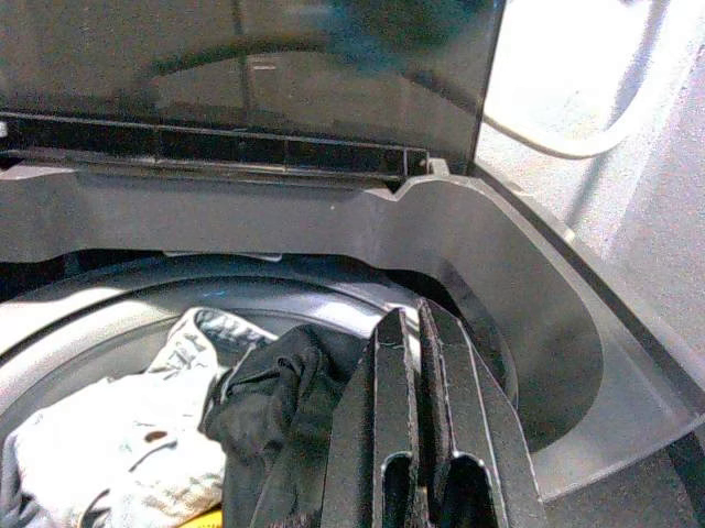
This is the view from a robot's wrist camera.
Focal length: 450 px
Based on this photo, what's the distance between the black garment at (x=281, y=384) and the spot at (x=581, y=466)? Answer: 24 cm
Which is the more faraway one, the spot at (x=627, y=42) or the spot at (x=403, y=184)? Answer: The spot at (x=627, y=42)
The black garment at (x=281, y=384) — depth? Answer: 36 cm
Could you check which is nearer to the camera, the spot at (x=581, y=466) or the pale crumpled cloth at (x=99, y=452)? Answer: The spot at (x=581, y=466)
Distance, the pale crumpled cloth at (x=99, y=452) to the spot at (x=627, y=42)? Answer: 70 cm
